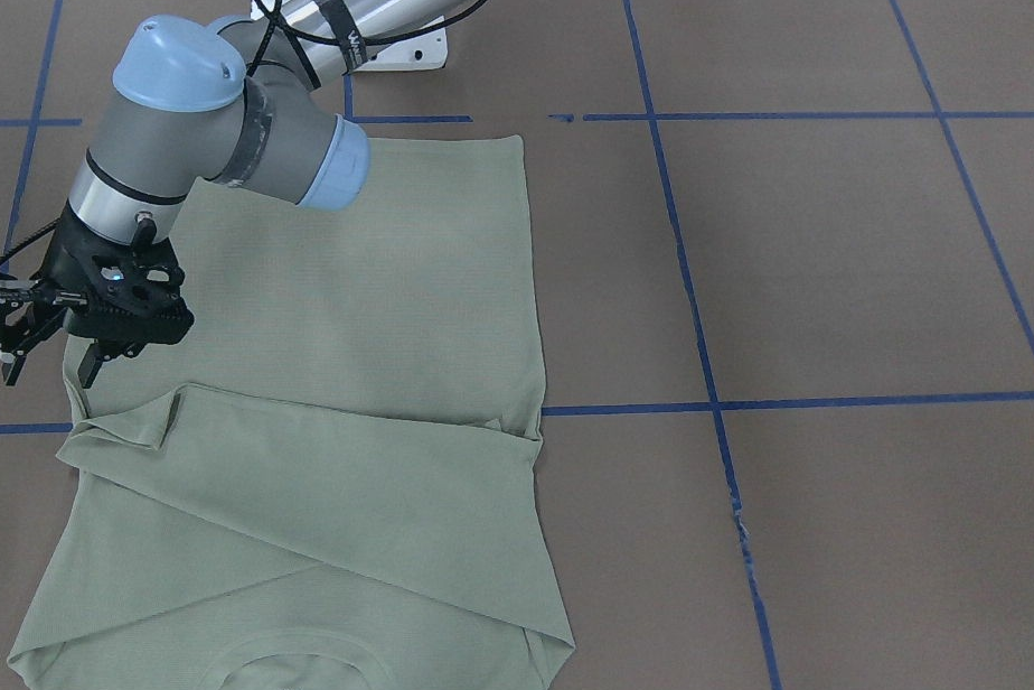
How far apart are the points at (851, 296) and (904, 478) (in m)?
0.22
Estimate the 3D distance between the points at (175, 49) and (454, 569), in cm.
54.3
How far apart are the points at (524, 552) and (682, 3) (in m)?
0.82
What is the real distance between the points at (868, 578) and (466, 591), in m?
0.41
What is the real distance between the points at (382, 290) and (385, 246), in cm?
6.1
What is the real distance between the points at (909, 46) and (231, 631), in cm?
116.9
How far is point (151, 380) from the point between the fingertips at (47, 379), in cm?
17.5
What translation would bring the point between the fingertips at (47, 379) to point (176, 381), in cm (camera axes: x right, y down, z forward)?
6.1, 1.6, 16.9
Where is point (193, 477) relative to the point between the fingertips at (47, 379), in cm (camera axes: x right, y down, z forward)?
9.2, 11.1, 12.3
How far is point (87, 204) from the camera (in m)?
0.55
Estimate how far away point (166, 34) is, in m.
0.49
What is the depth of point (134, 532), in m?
0.77
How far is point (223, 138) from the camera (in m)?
0.53
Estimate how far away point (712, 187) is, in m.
0.98
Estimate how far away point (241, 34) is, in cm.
65.7
